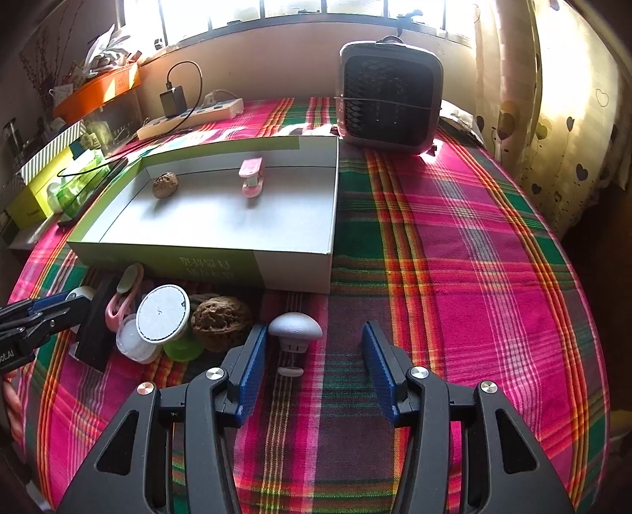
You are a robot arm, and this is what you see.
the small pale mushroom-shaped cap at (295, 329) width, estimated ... 0.7 inches
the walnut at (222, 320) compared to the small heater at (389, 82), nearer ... the walnut
